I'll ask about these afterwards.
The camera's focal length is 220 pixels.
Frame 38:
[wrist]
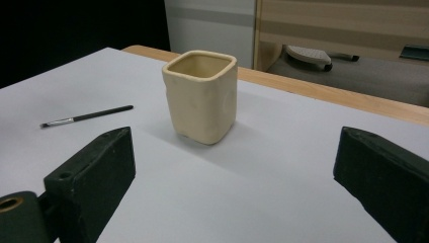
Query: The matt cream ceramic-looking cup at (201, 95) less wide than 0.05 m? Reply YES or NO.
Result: NO
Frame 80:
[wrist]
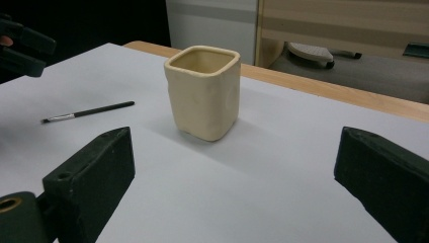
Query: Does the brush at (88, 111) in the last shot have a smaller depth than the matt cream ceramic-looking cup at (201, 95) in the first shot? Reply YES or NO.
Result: NO
